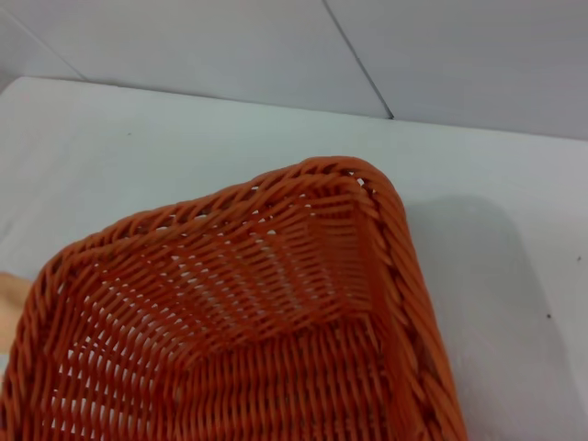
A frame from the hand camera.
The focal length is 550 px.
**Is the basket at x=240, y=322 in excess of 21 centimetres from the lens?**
yes

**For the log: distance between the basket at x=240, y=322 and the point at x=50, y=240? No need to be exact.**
26 centimetres

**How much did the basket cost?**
I can't tell from the photo how much the basket cost.

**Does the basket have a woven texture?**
Yes, the basket has a woven texture.

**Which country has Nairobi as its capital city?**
Nairobi is the capital city of Kenya.

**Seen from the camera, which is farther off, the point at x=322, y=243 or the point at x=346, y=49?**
the point at x=346, y=49

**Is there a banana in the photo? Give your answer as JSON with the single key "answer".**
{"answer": "no"}

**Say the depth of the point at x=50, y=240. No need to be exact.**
49 centimetres

